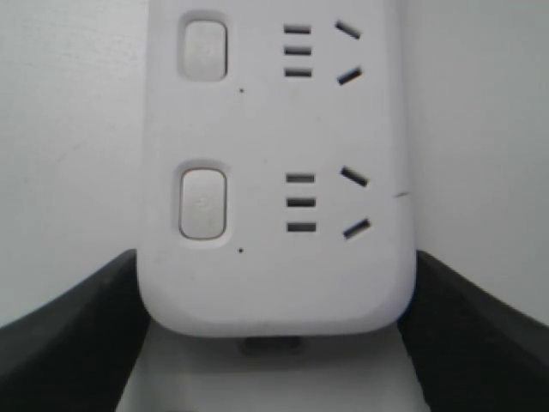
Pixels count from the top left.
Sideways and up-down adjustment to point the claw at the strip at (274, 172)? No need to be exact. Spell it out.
left: zero centimetres, then up: four centimetres

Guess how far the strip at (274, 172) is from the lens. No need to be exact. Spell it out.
ten centimetres

